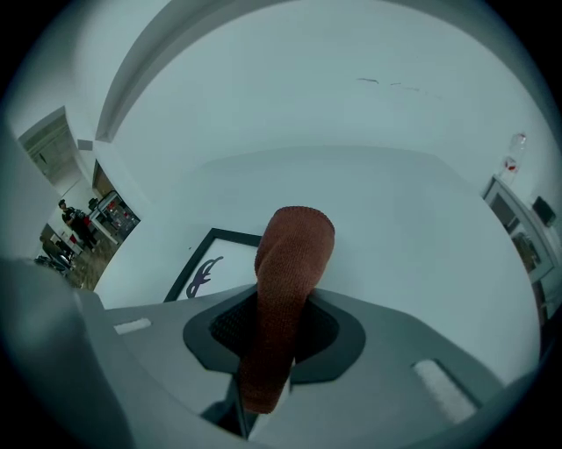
(1) Verify: the point at (x=203, y=179) has smaller depth from the camera than the point at (x=374, y=261). Yes or no?
Solution: No.
(2) Verify: the point at (x=398, y=194) has smaller depth from the camera than the point at (x=199, y=151). Yes or no?
Solution: Yes.
(3) Verify: the point at (x=354, y=174) has smaller depth from the camera than the point at (x=248, y=103). Yes or no?
Solution: Yes.
